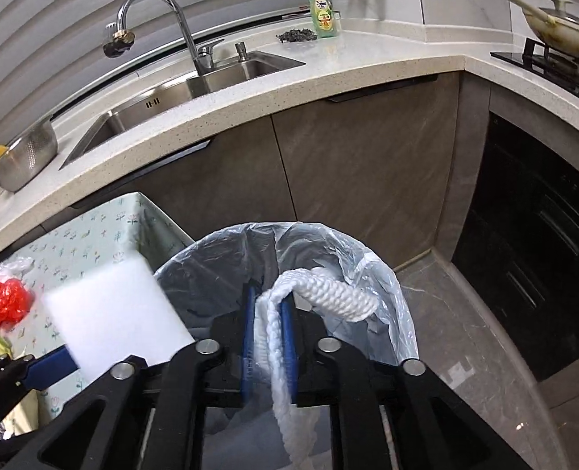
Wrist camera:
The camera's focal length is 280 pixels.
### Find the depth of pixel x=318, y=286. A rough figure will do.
I'd estimate 5 in.

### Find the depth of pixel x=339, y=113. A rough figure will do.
I'd estimate 19 in.

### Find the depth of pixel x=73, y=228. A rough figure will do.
I'd estimate 15 in.

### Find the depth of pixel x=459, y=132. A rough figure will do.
I'd estimate 24 in.

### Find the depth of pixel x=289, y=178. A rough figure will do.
I'd estimate 21 in.

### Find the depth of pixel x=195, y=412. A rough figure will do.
I'd estimate 2 in.

